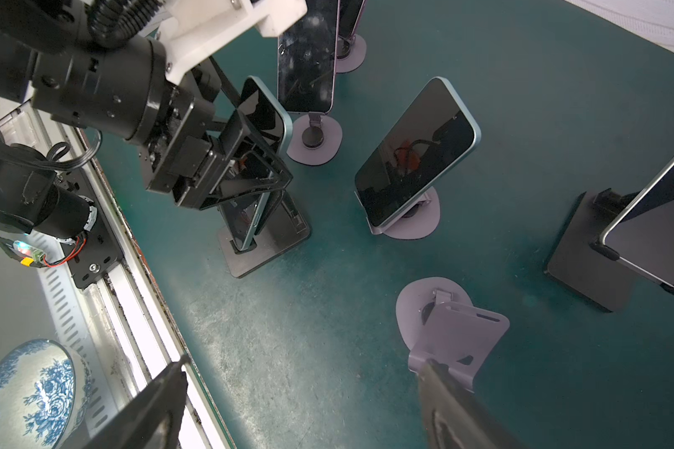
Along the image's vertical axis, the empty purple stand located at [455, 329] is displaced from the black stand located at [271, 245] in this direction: down.
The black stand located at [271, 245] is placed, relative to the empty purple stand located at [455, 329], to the left in this shot.
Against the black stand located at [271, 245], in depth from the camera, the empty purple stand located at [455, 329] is closer.
